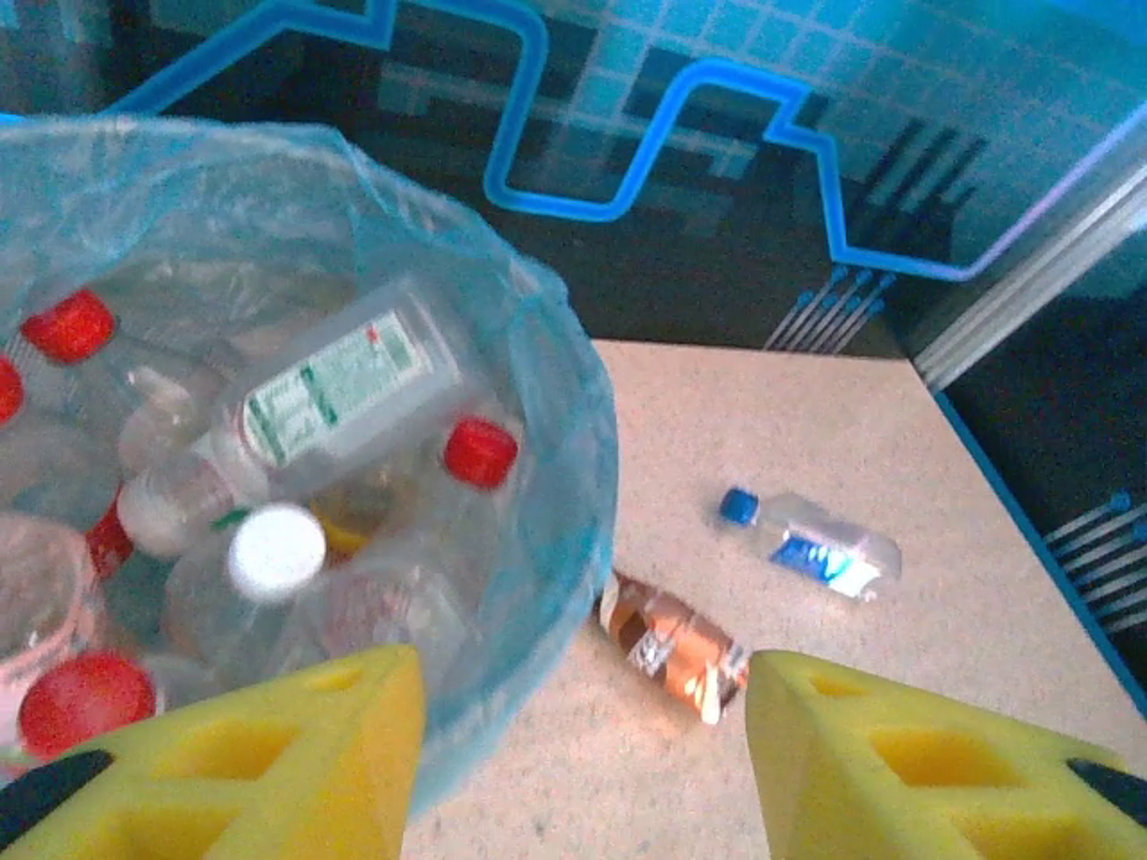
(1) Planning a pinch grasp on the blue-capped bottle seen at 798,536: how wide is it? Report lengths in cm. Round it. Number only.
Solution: 6
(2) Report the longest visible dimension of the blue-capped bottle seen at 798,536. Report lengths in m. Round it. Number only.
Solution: 0.16
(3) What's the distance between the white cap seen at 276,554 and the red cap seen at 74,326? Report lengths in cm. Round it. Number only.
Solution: 13
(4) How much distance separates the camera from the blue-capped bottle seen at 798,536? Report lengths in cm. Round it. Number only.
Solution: 59
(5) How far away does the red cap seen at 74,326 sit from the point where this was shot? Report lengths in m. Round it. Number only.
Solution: 0.27
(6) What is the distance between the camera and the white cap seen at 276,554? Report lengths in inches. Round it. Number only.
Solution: 10
